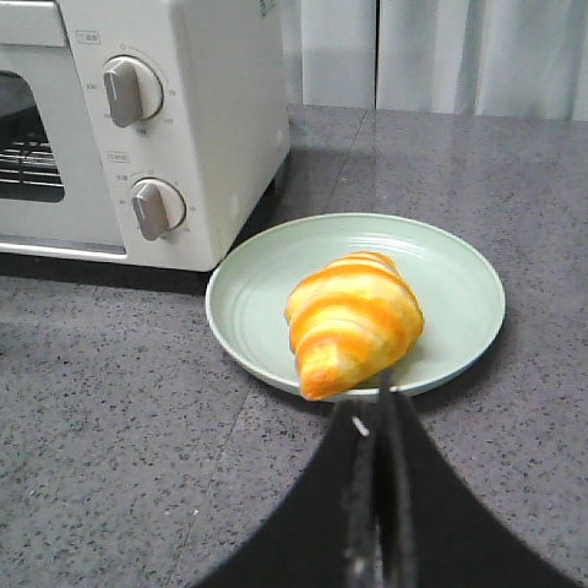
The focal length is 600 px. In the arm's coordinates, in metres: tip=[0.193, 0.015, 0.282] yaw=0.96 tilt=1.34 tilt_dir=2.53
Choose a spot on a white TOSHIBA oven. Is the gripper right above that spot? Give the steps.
White TOSHIBA oven: at (130, 116)
Spot straight below the gripper: below the picture
Offset right in the picture ≈ -0.133 m
Offset up in the picture ≈ 0.256 m
Picture right, in the arm's axes = (cos(yaw), sin(yaw)) = (cos(0.96), sin(0.96)) = (0.574, 0.819)
Picture up, in the arm's axes = (-sin(yaw), cos(yaw)) = (-0.819, 0.574)
Move = offset right · picture right + offset up · picture up = -0.133 · (0.574, 0.819) + 0.256 · (-0.819, 0.574) = (-0.286, 0.038) m
Target = tip + move = (0.193, 0.015) + (-0.286, 0.038) = (-0.093, 0.053) m
Length of the move = √((-0.286)² + 0.038²) = 0.289 m
Lined up (within 0.02 m)? 0.289 ≥ 0.02, so no
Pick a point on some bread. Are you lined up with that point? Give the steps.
Bread: at (354, 317)
Spot straight below the gripper: below the picture
Offset right in the picture ≈ -0.010 m
Offset up in the picture ≈ 0.181 m
Picture right, in the arm's axes = (cos(yaw), sin(yaw)) = (cos(0.96), sin(0.96)) = (0.574, 0.819)
Picture up, in the arm's axes = (-sin(yaw), cos(yaw)) = (-0.819, 0.574)
Move = offset right · picture right + offset up · picture up = -0.010 · (0.574, 0.819) + 0.181 · (-0.819, 0.574) = (-0.154, 0.096) m
Target = tip + move = (0.193, 0.015) + (-0.154, 0.096) = (0.039, 0.111) m
Length of the move = √((-0.154)² + 0.096²) = 0.181 m
Lined up (within 0.02 m)? 0.181 ≥ 0.02, so no
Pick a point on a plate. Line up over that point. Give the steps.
Plate: at (457, 287)
Spot straight below the gripper: below the picture
Offset right in the picture ≈ 0.062 m
Offset up in the picture ≈ 0.276 m
Picture right, in the arm's axes = (cos(yaw), sin(yaw)) = (cos(0.96), sin(0.96)) = (0.574, 0.819)
Picture up, in the arm's axes = (-sin(yaw), cos(yaw)) = (-0.819, 0.574)
Move = offset right · picture right + offset up · picture up = 0.062 · (0.574, 0.819) + 0.276 · (-0.819, 0.574) = (-0.190, 0.209) m
Target = tip + move = (0.193, 0.015) + (-0.190, 0.209) = (0.003, 0.224) m
Length of the move = √((-0.190)² + 0.209²) = 0.282 m
Lined up to begin with (within 0.02 m)? 0.282 ≥ 0.02, so no
